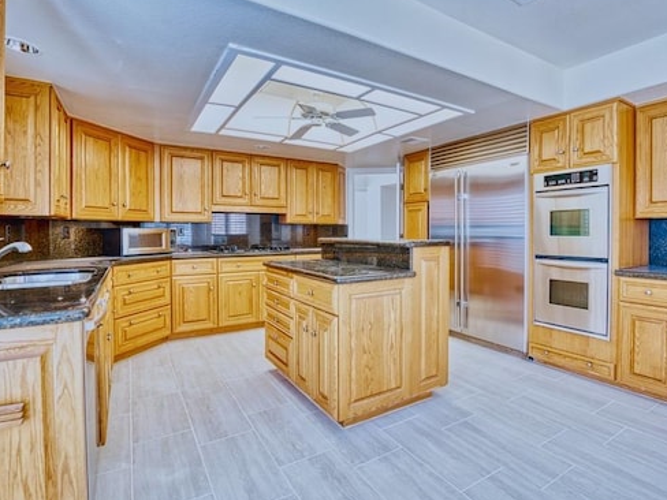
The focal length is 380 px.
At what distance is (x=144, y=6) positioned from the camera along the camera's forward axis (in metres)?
1.75

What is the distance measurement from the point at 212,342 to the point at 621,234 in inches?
155

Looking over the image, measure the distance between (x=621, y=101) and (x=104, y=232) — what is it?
4.89m

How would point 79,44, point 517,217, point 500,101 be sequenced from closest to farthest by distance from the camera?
point 79,44 < point 500,101 < point 517,217

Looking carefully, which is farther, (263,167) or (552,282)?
(263,167)

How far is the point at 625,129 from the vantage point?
2709 mm

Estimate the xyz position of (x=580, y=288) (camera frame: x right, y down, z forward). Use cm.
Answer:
(200, 32, 292)

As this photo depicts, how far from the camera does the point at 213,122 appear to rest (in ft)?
11.6

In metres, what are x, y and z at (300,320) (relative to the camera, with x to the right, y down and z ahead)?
(-0.22, 0.48, 2.68)

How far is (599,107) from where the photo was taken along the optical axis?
2731mm

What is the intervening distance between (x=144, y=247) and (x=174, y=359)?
4.04 feet

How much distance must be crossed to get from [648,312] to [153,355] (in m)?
4.18

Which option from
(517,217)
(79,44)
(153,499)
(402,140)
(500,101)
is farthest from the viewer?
(402,140)

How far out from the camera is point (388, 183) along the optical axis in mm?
8389

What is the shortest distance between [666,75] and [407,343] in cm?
251

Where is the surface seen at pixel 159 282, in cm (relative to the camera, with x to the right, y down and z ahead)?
(-176, 32, 410)

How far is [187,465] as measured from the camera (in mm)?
2058

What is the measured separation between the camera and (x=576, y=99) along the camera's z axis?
2.86m

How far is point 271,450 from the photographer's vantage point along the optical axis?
2151 mm

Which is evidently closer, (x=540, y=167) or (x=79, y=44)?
(x=79, y=44)

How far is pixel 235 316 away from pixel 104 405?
7.70 ft

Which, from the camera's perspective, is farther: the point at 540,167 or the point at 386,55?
the point at 540,167

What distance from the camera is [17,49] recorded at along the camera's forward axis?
7.33ft
